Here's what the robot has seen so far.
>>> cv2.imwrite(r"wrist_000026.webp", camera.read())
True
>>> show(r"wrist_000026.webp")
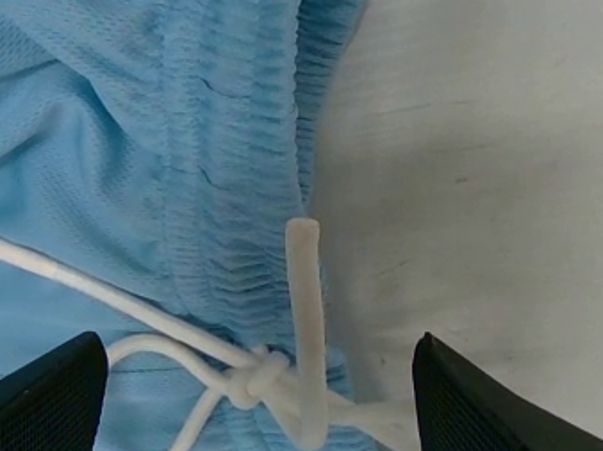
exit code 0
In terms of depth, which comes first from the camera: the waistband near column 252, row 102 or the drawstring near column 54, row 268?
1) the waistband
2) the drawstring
1) the waistband
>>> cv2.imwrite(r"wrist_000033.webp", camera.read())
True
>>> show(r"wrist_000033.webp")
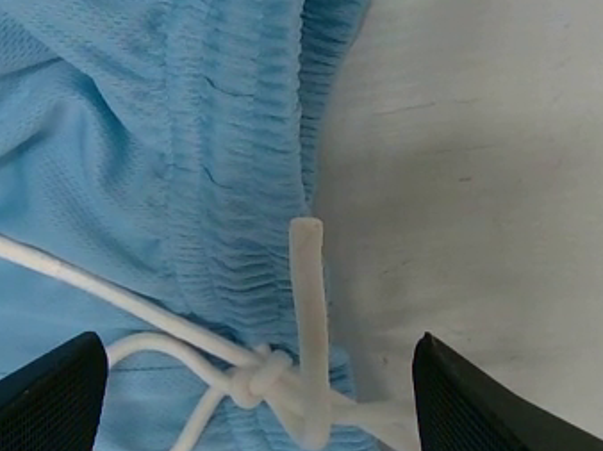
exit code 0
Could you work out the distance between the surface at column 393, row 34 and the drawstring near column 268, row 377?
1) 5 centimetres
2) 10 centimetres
2) 10 centimetres
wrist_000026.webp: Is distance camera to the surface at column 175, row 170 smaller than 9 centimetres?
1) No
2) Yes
1) No
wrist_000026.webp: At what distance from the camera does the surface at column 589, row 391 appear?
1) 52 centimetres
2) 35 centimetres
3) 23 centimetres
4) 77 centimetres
3) 23 centimetres
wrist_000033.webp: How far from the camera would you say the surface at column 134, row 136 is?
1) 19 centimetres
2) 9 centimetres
1) 19 centimetres
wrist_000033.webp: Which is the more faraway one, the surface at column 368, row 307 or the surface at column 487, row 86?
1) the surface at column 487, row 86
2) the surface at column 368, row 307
2) the surface at column 368, row 307
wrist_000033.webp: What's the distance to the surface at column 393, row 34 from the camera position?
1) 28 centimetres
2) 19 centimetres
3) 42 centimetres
2) 19 centimetres
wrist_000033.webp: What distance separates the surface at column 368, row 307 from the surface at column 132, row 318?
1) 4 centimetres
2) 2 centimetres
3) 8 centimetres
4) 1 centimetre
3) 8 centimetres
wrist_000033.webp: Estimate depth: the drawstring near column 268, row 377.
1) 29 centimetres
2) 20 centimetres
2) 20 centimetres
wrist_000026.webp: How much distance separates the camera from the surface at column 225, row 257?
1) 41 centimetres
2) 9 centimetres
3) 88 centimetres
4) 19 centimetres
4) 19 centimetres
